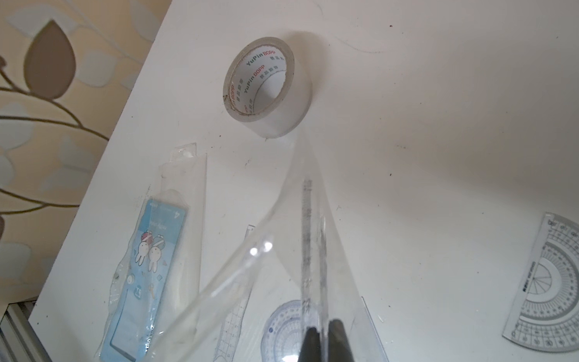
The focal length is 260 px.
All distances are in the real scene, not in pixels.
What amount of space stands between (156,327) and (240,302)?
0.14m

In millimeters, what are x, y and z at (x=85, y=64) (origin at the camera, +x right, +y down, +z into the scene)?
(-352, -189, 509)

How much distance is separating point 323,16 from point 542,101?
25.4cm

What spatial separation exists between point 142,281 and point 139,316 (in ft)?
0.14

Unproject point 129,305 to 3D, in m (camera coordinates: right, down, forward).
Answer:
(-0.220, 0.163, 0.385)

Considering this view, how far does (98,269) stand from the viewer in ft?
1.45

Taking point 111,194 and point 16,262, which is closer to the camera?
point 111,194

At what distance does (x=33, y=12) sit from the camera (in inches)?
17.61

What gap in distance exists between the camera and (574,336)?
160 mm

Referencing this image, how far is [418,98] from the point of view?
254mm

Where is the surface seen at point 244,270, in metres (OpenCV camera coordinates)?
(-0.050, 0.098, 0.309)

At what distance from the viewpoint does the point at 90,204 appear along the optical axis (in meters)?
0.49

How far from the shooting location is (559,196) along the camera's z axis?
0.18 metres

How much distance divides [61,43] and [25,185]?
230 mm

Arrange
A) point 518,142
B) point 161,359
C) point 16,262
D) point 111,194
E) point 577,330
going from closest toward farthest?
point 577,330
point 518,142
point 161,359
point 111,194
point 16,262

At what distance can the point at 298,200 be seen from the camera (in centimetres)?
29.3

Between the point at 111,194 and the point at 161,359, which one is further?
the point at 111,194

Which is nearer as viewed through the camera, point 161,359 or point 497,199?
point 497,199

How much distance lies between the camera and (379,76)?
0.28 meters

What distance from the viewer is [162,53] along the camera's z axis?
49.0 centimetres

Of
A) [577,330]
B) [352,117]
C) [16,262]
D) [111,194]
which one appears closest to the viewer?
[577,330]

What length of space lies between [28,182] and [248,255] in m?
0.45

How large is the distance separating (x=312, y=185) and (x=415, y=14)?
0.21 meters
